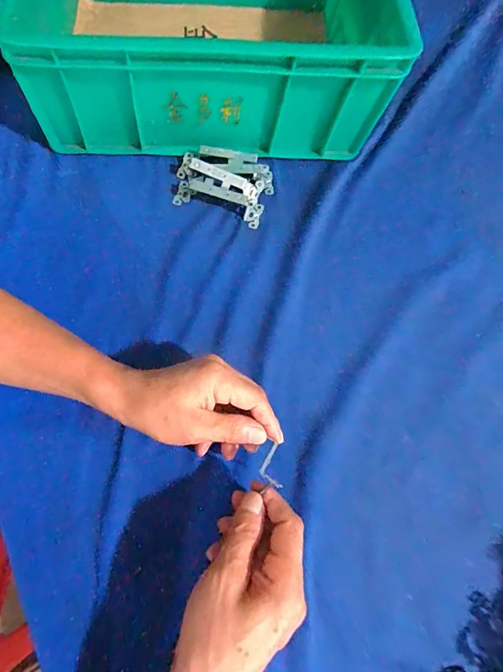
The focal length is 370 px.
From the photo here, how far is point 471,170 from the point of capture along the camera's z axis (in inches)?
19.43

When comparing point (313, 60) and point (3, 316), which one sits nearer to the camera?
point (3, 316)

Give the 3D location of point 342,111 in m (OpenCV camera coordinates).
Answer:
(0.097, -0.251, 0.405)

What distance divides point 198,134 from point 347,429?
14.39 inches

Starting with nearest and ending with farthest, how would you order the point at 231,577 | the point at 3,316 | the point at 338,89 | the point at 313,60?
the point at 231,577 < the point at 3,316 < the point at 313,60 < the point at 338,89

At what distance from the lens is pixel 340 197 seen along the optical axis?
46.3cm

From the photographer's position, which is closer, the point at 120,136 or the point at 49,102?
the point at 49,102

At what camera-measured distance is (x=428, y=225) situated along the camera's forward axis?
466mm

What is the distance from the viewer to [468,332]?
1.390 feet

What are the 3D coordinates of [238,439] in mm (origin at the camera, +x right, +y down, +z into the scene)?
(-14, 82, 315)

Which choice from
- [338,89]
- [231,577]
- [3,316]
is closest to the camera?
[231,577]

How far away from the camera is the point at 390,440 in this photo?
1.281 feet

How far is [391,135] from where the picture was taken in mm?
493

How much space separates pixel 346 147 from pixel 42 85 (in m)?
0.353

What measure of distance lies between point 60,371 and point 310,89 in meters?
0.369

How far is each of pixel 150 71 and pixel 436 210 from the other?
36.5 centimetres

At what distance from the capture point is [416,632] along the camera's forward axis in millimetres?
354

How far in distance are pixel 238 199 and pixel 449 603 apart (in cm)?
42.5

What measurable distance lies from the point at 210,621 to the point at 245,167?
41.7 cm

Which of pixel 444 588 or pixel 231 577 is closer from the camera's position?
pixel 231 577

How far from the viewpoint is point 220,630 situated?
0.825 ft

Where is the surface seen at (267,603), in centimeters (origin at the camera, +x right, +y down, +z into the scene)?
(0.7, 16.8, 25.8)

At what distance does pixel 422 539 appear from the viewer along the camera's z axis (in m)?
0.378
